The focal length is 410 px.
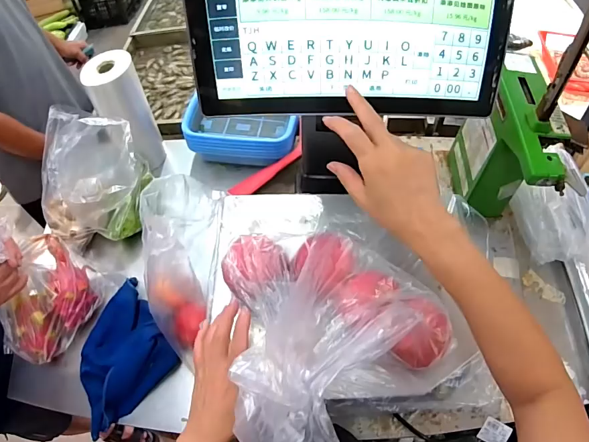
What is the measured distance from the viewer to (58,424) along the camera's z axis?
82.6 cm

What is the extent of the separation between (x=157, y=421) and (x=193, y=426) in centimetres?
25.8

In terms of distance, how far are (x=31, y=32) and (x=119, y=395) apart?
0.840 m

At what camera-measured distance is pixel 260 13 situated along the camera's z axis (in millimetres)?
379

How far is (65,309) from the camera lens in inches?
23.47

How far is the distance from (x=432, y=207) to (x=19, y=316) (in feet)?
2.098

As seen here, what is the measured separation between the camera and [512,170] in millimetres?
591

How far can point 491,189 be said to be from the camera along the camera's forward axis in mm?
654

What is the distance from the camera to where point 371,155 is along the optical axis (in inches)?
14.70

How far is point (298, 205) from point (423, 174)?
260 millimetres

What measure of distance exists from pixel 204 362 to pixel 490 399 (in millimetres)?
358

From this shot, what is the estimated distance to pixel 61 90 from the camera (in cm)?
90.6

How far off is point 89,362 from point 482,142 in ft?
2.419

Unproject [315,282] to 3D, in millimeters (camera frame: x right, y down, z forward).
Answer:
(22, 63, 418)

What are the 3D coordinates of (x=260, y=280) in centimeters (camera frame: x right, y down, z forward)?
(-3.7, 6.6, 44.9)

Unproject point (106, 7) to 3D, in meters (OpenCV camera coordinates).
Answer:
(-1.270, -1.440, 2.310)

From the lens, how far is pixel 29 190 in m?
0.895

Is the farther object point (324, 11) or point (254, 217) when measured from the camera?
point (254, 217)

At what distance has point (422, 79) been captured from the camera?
1.397ft
